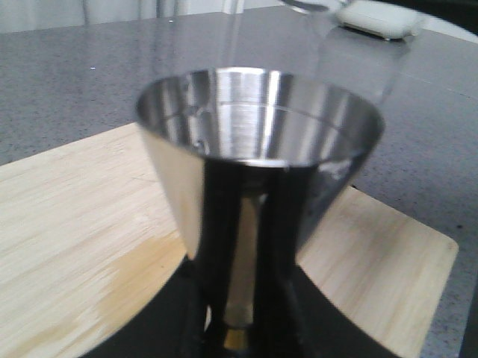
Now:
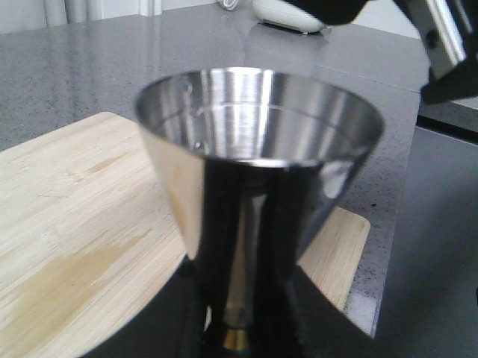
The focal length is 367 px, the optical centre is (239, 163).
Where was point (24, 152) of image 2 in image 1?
[120, 136]
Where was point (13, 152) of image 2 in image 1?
[111, 135]
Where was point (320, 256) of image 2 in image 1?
[403, 274]
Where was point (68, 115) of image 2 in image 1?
hidden
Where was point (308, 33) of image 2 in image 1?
[391, 40]
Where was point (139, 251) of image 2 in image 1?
hidden
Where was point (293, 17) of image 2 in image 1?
[377, 22]
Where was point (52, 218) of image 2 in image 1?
[145, 200]
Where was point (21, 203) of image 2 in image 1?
[118, 182]
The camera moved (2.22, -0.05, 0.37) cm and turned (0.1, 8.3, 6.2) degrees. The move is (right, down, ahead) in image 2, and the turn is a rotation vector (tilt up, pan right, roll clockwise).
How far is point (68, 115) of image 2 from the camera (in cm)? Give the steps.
Match in image 1: hidden, so can't triangulate
Depth: about 39.6 cm
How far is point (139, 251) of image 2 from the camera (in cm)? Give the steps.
Match in image 1: hidden, so can't triangulate
Depth: about 22.7 cm
